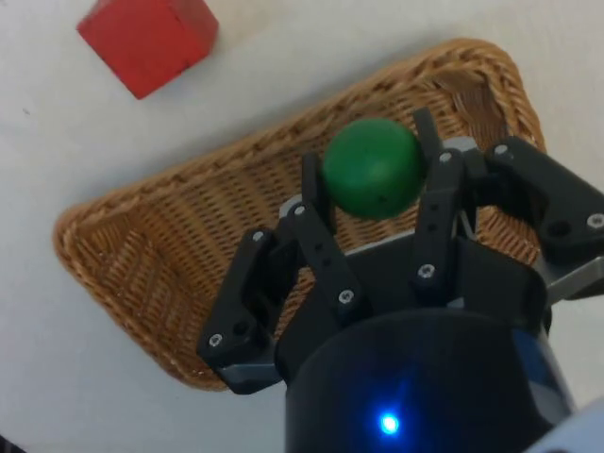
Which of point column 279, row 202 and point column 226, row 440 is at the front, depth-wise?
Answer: Point column 279, row 202.
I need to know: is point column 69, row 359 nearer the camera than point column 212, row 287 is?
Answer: No.
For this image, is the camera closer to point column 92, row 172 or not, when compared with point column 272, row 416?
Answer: Yes.
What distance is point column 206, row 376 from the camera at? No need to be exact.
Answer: 18 in.
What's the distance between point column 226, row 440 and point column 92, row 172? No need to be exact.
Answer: 14 in.
